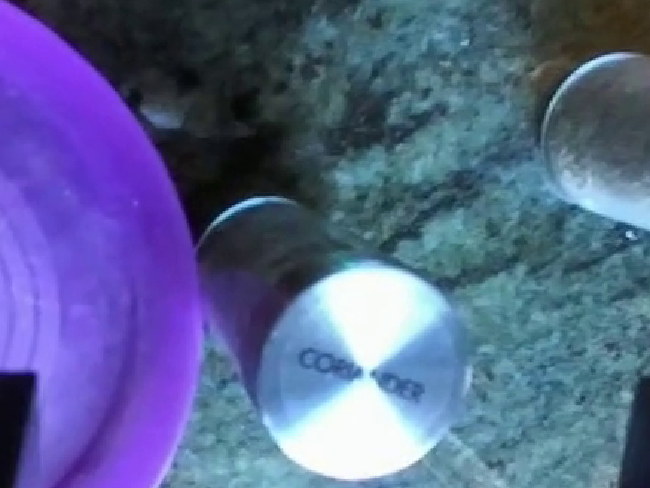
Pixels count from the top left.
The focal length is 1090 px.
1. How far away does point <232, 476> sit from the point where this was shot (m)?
That's 0.314 m.
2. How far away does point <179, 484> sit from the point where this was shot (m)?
That's 0.310 m.
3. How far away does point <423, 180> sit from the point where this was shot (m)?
That's 0.311 m.
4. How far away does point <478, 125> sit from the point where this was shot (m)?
That's 0.311 m.
